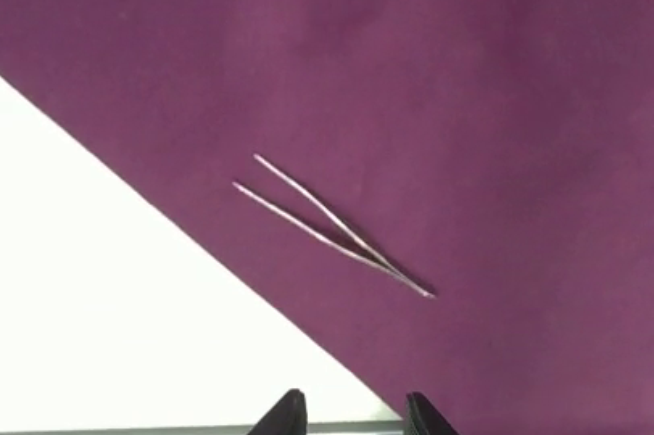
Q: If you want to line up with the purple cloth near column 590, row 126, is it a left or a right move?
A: right
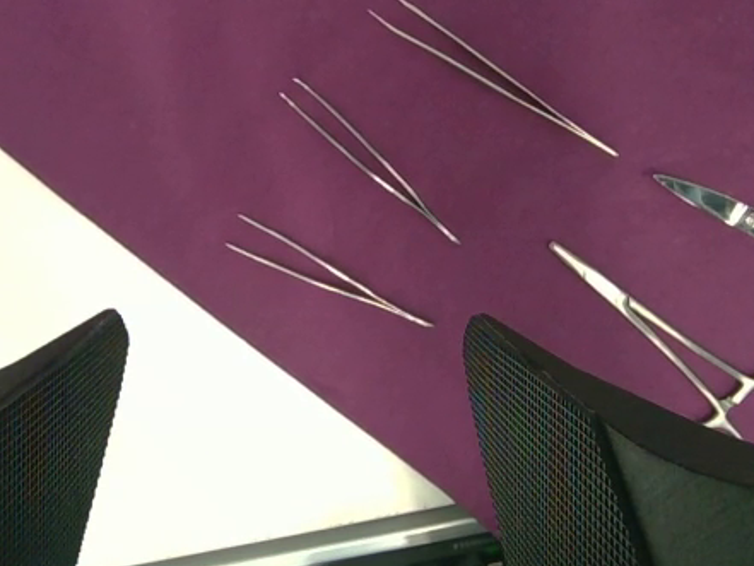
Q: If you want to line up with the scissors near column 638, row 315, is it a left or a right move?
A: right
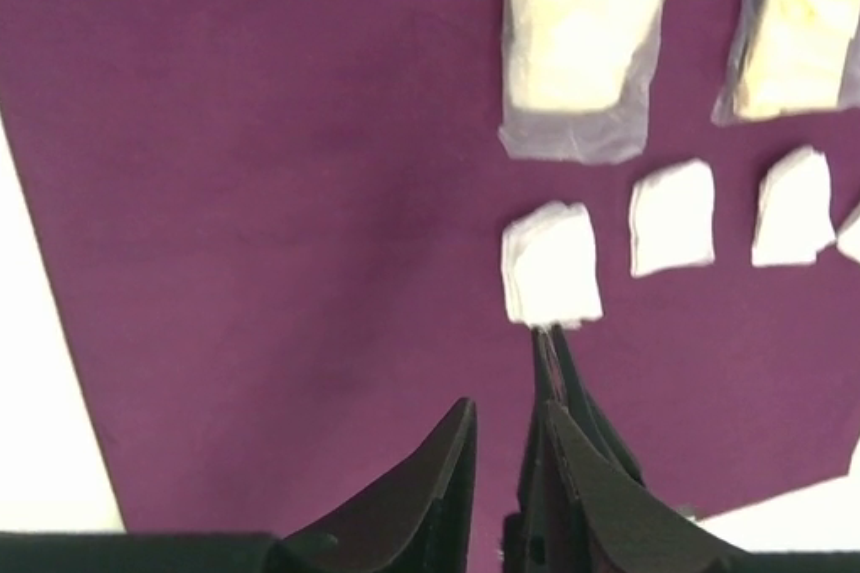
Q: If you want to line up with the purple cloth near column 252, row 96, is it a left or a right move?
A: left
